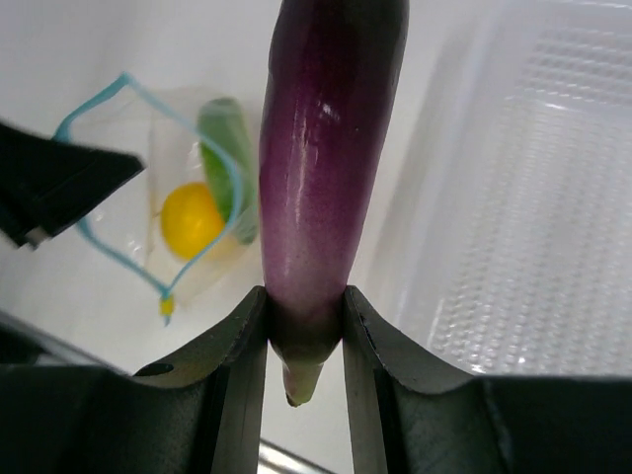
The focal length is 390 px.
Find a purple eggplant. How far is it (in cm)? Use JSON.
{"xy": [337, 51], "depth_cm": 10.7}
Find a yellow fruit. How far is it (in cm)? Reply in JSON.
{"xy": [192, 221], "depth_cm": 37.2}
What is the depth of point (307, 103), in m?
0.114
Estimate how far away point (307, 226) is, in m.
0.125
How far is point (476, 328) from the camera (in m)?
0.365
